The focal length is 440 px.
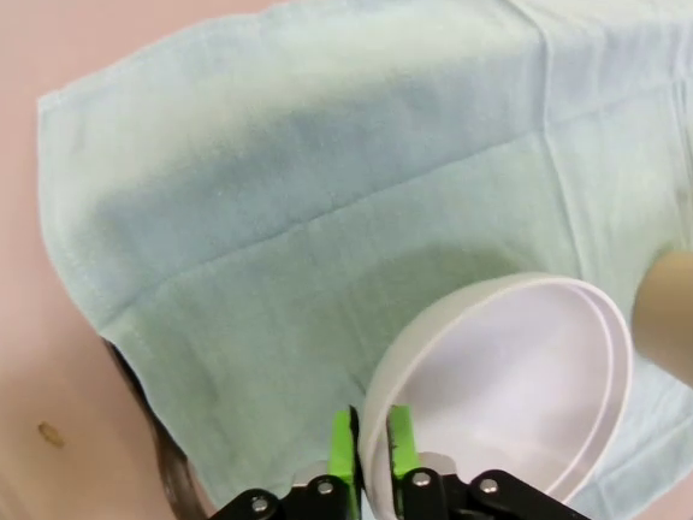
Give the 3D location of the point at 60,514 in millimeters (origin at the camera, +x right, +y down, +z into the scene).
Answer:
(-145, 128, 160)

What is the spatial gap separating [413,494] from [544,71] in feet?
0.576

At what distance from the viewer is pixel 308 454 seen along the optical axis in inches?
6.78

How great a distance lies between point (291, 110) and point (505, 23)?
0.335 feet

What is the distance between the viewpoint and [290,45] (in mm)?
146

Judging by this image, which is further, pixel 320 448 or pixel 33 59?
pixel 320 448

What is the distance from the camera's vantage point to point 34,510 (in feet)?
0.509

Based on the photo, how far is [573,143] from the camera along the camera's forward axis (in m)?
0.187

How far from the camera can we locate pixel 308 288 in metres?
0.165

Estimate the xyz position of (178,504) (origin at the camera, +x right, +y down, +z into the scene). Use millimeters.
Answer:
(-78, 114, 171)

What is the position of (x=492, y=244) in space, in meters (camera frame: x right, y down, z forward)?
(0.064, -0.007, 0.184)

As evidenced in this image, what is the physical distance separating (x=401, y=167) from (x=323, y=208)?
3.5cm

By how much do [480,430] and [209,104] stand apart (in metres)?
0.164

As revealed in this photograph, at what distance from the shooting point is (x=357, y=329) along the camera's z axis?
0.567ft

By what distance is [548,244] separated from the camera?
0.191 meters

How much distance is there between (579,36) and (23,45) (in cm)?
24.1

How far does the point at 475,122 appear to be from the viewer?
17.0 cm

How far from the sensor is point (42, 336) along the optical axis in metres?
0.146

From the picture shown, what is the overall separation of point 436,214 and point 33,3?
0.624ft

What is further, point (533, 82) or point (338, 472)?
point (533, 82)
